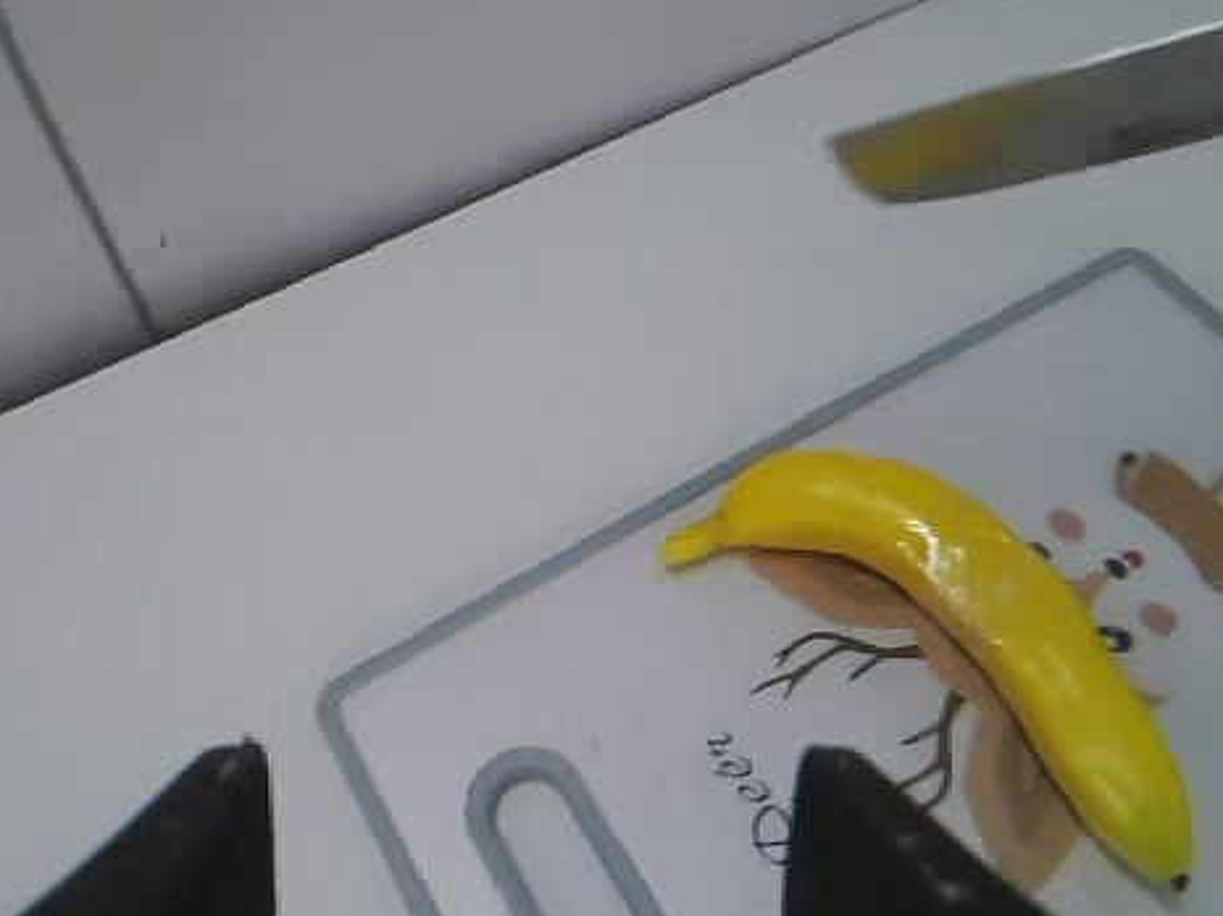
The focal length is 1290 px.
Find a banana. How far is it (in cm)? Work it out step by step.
Location: (885, 514)
Opposite edges: (737, 479), (1177, 763)
Apparent size = √((1177 - 737)² + (763 - 479)²) = 524 px
Real size ≈ 16.0 cm
Depth = focal length · real size / apparent size = 1290 · 16.0 / 524 = 39.4 cm
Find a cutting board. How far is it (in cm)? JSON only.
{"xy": [569, 754], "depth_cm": 43.4}
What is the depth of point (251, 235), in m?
0.57
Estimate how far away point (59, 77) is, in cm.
47.2
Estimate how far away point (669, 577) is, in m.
0.47
